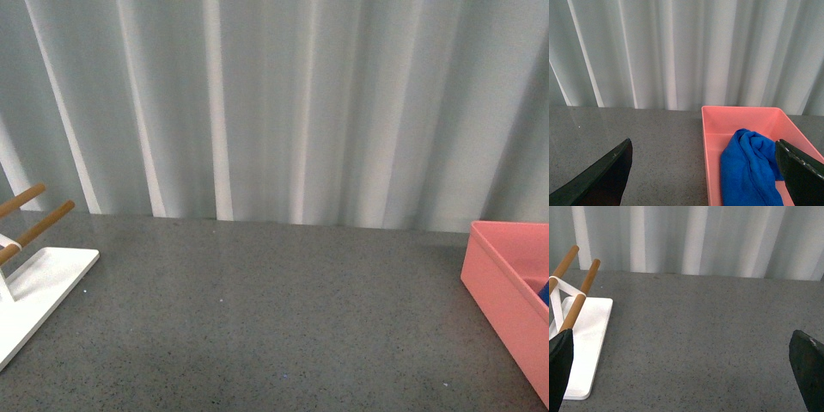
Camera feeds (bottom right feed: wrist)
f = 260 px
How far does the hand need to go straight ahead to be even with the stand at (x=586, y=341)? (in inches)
11.1
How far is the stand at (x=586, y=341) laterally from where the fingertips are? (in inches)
left: 5.2
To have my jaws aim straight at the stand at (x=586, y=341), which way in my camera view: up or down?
down
